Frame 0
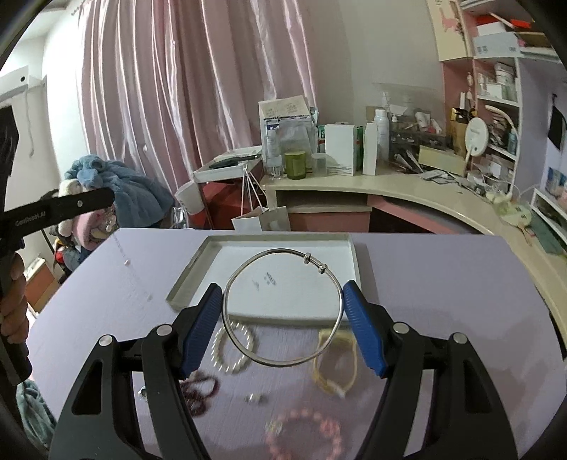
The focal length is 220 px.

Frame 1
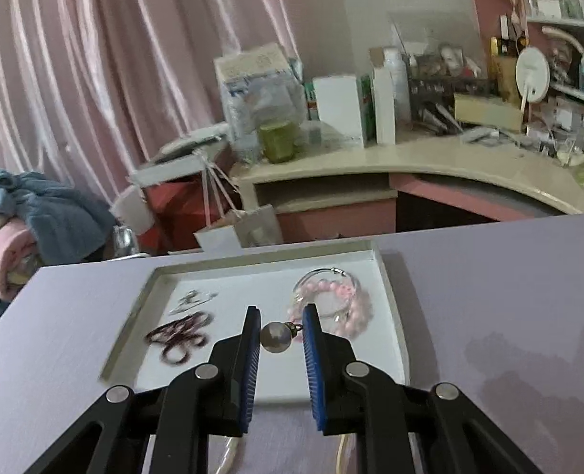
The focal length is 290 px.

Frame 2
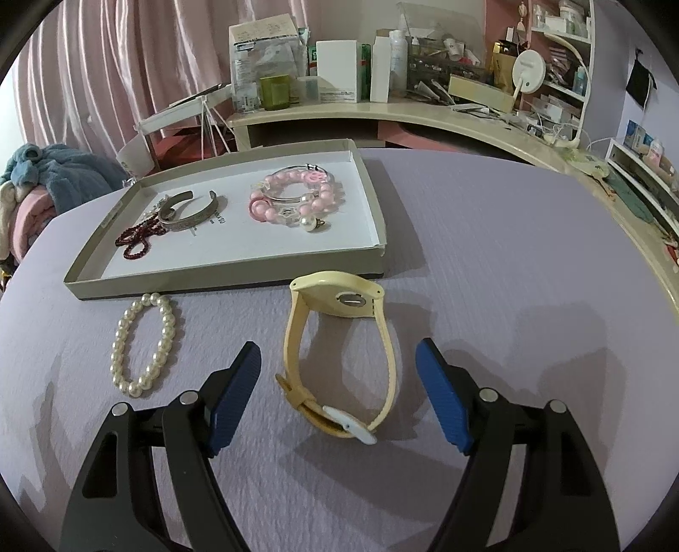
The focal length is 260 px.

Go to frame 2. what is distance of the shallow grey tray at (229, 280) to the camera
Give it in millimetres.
159
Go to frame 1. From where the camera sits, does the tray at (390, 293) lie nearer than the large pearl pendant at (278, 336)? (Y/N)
N
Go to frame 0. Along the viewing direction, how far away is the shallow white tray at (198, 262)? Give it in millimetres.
406
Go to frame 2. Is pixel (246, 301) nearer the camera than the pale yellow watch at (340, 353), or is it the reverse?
pale yellow watch at (340, 353)
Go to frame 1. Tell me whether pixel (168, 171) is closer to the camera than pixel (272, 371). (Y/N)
N
